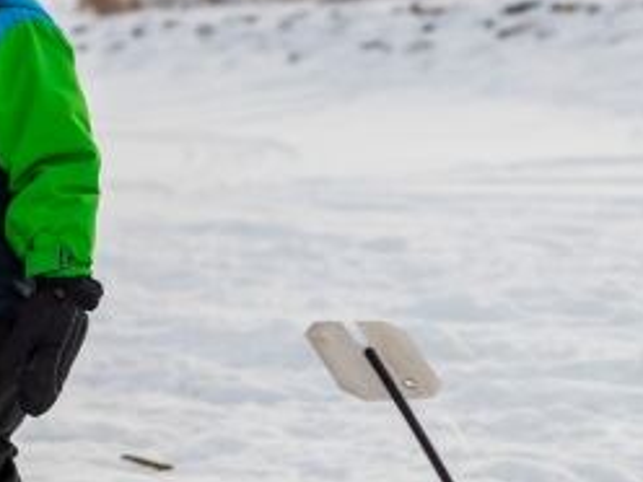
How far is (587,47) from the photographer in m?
18.4

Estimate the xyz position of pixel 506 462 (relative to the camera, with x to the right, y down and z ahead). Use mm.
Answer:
(501, 602, 5544)

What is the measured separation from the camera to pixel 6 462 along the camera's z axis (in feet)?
11.4

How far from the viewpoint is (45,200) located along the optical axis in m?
3.28

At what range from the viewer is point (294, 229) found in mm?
10139

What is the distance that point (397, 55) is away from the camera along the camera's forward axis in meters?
19.6

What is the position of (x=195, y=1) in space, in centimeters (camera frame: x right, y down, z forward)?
(-160, -309, 2705)

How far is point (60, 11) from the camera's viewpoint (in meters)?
27.9

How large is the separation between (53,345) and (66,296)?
0.26ft

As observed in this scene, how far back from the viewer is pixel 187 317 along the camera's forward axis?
312 inches

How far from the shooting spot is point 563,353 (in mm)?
6953

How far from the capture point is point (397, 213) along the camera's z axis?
1052 centimetres

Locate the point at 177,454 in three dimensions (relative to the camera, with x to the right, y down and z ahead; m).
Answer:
(-0.40, 0.60, 5.80)
